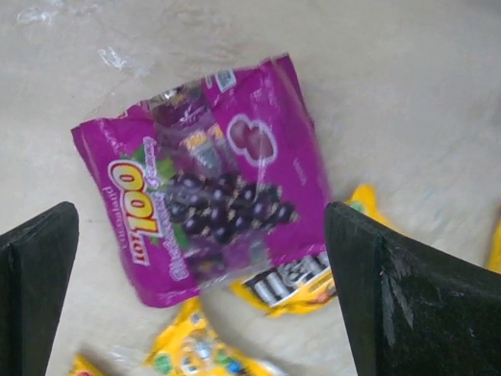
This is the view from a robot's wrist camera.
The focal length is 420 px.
width across the purple bag at x=204, y=162: 14 centimeters
measured distance the large orange-yellow candy bag at x=291, y=288 to the purple bag at x=204, y=162: 12 centimeters
depth of the large orange-yellow candy bag at x=291, y=288: 30 centimeters
the purple bag at x=204, y=162 z-depth: 26 centimeters
